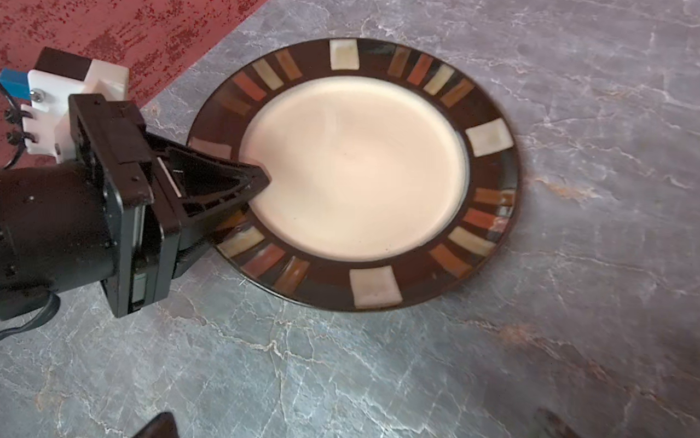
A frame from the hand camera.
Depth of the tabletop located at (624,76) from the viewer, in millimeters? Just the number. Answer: 281
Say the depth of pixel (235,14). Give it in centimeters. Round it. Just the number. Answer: 47
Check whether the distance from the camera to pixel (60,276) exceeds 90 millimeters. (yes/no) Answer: yes
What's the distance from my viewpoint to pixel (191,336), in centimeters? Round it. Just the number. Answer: 26
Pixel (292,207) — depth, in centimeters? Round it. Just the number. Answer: 26
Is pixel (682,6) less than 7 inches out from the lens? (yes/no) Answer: no
